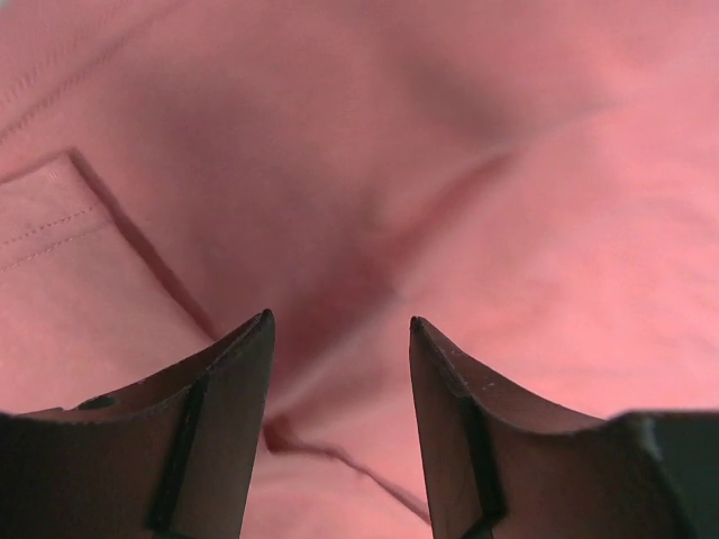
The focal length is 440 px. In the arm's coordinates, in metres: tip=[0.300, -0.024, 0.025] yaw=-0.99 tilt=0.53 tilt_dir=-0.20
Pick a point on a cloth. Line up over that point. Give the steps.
Cloth: pixel (492, 168)
Going straight down, the gripper lands at: (324, 298)
Error right in the image ≈ 0.065 m
Error up in the image ≈ 0.044 m
Image right, in the arm's axes = (cos(yaw), sin(yaw)) = (cos(-0.99), sin(-0.99)) = (0.549, -0.836)
Image up, in the arm's axes = (-sin(yaw), cos(yaw)) = (0.836, 0.549)
Move = error right × image right + error up × image up = 0.065 × (0.549, -0.836) + 0.044 × (0.836, 0.549) = (0.072, -0.030) m
Goal = tip + move = (0.300, -0.024) + (0.072, -0.030) = (0.372, -0.054) m
Distance to move = √(0.072² + (-0.030)²) = 0.078 m
Lined up already (within 0.02 m)? 0.078 ≥ 0.02, so no
